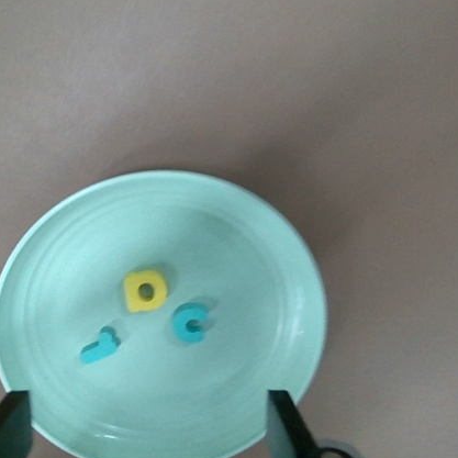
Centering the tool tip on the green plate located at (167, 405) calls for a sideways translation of 0.4 cm right.
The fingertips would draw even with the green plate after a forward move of 11.6 cm.
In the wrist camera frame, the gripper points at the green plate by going down.
